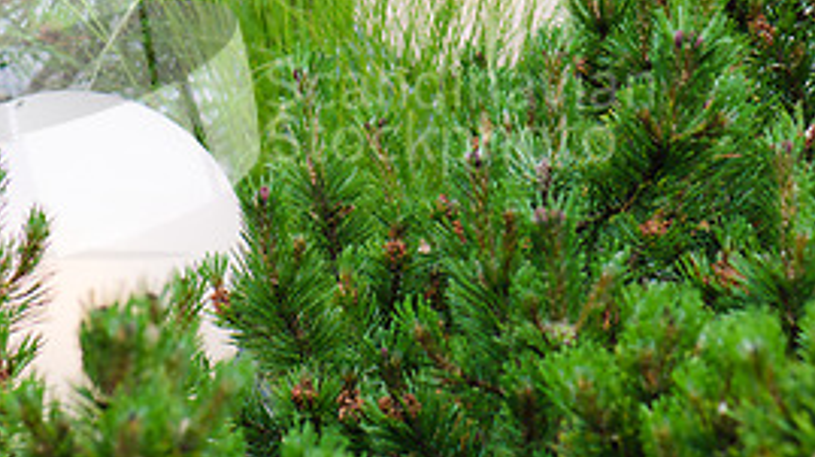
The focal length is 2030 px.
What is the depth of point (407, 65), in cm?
196.9
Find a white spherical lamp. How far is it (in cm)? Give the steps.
Pixel: (101, 207)
Endpoints: (13, 101), (222, 355)
Apparent size = √((222 - 13)² + (355 - 101)²) = 329 px
Actual size ≈ 28.5 cm
Distance = focal length · actual size / apparent size = 2030 · 28.5 / 329 = 175.9 cm
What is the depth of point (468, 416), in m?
1.329
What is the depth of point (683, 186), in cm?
135.4
